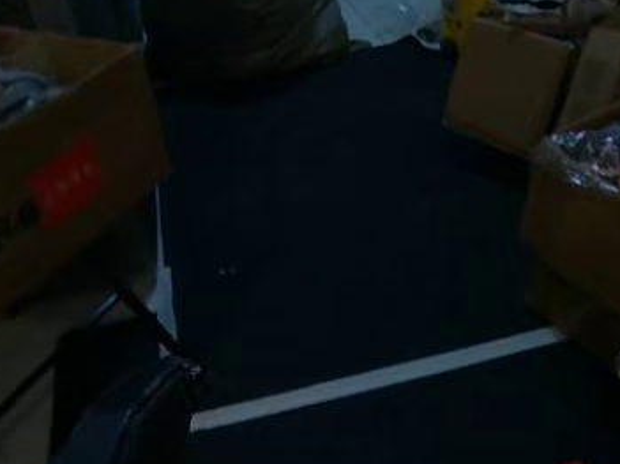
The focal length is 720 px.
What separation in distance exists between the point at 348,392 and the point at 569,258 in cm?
37.4

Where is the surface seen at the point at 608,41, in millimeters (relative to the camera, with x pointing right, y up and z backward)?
(523, 334, -1250)

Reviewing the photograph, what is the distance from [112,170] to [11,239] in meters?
0.146

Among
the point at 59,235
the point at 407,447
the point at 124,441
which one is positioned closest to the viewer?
the point at 124,441

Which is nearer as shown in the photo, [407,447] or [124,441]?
[124,441]

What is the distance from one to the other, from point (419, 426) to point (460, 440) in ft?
0.201

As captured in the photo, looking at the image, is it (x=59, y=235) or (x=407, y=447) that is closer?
(x=59, y=235)

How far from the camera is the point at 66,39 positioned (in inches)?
35.24

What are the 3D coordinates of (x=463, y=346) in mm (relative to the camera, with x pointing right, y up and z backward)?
(240, -180, -1103)

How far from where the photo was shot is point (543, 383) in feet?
3.355

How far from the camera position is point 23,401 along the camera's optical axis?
1142 millimetres

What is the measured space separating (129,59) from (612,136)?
1.938ft

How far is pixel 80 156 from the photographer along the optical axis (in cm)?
79.8

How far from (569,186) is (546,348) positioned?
285 millimetres

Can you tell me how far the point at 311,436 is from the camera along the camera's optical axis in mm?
1005

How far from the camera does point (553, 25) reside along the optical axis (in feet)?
4.362

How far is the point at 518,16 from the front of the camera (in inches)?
54.10

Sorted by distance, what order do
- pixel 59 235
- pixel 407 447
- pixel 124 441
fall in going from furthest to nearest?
pixel 407 447
pixel 59 235
pixel 124 441

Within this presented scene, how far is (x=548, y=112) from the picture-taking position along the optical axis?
1.338m

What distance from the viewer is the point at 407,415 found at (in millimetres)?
1010

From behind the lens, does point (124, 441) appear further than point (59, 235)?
No

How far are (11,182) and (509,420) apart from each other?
69.5cm

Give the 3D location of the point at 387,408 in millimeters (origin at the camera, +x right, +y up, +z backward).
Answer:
(113, -256, -1024)
